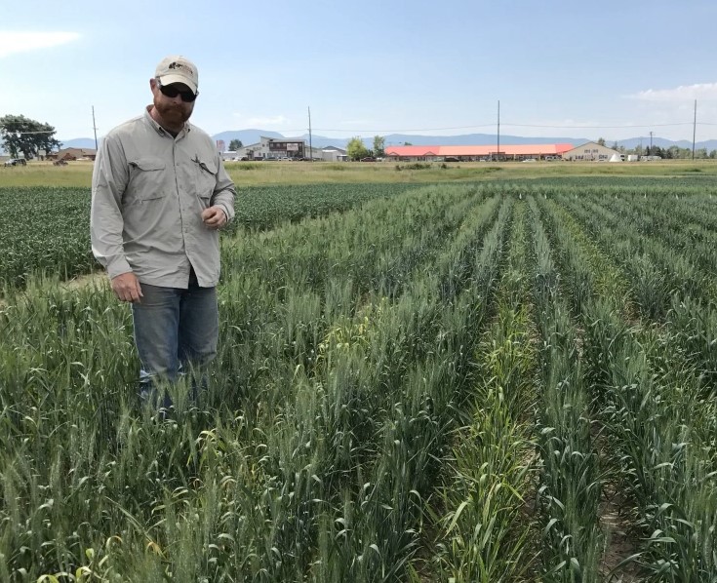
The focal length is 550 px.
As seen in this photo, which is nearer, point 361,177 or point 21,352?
point 21,352

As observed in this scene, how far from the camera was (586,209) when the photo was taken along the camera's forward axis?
1862cm

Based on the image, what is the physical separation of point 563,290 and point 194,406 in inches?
241

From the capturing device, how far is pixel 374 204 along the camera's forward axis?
2033 cm

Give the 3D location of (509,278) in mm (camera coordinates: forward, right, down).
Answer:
(7301, 1989, -173)

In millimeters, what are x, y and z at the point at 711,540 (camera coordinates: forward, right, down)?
(1989, 1266, 893)

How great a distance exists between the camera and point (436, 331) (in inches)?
196

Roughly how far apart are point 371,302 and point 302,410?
3.45 metres

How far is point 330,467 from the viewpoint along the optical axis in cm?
259

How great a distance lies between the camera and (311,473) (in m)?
2.23

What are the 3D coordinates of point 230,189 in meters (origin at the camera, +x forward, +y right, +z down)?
(3.51, -0.81, -0.64)

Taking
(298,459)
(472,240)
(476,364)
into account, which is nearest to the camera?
(298,459)

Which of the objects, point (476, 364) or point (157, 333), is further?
point (476, 364)

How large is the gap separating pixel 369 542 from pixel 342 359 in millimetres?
1350

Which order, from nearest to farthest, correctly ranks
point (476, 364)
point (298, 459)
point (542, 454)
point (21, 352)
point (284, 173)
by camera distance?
point (298, 459) < point (542, 454) < point (21, 352) < point (476, 364) < point (284, 173)

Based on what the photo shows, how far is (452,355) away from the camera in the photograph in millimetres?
4039

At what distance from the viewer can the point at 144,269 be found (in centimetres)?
307

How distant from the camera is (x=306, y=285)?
7051mm

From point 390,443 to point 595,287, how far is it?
6.01 meters

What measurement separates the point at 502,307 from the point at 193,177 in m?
3.95

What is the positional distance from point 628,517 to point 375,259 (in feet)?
19.9

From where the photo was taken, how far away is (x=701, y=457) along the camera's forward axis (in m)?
2.90
